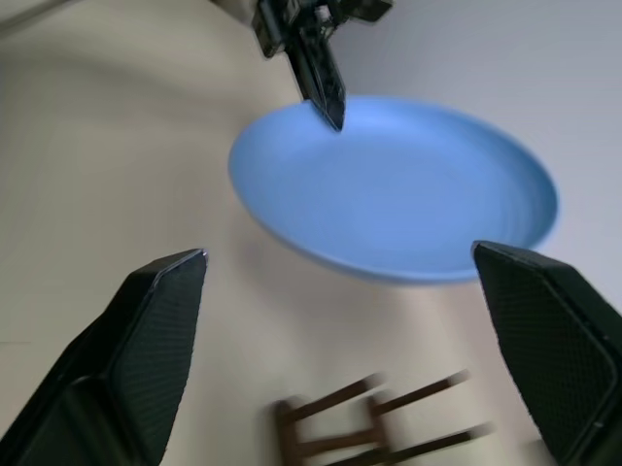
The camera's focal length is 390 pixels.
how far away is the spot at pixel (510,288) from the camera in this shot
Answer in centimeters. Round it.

8 cm

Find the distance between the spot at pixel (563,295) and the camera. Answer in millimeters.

67 mm

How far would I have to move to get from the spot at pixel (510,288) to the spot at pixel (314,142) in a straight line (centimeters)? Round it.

20 cm

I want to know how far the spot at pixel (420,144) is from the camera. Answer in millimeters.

276 mm

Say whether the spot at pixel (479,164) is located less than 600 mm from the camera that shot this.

yes

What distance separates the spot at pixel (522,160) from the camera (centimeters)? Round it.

24 cm

